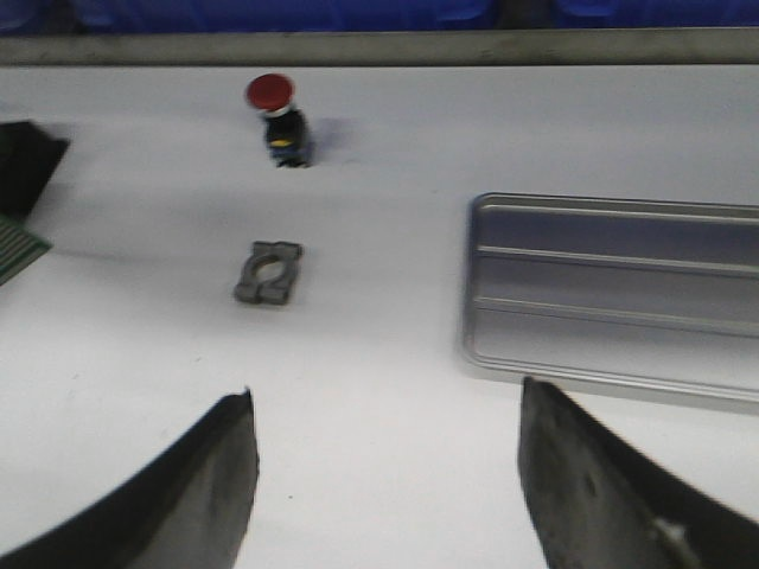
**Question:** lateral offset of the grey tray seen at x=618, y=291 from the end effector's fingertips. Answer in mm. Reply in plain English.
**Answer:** Seen from the wrist camera, the grey tray is offset from the fingertips by 163 mm to the right.

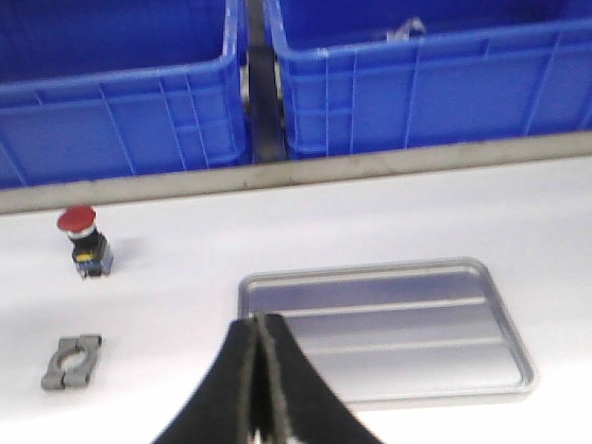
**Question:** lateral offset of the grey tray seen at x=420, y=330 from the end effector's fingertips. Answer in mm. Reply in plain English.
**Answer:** Seen from the wrist camera, the grey tray is offset from the fingertips by 143 mm to the right.

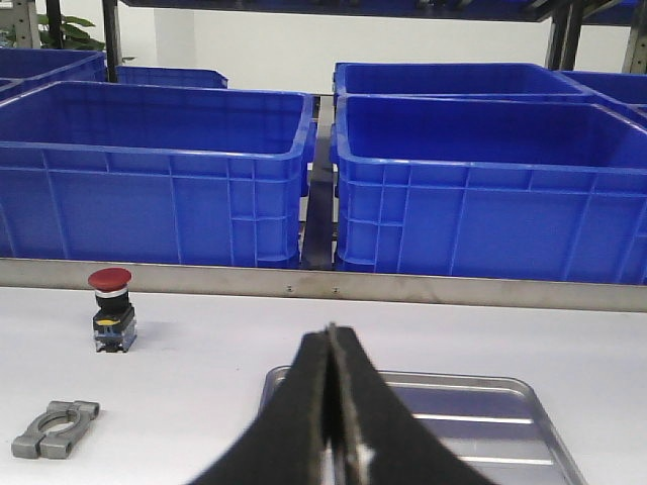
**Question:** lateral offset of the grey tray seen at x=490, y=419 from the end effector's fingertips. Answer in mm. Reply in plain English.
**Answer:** Seen from the wrist camera, the grey tray is offset from the fingertips by 134 mm to the right.

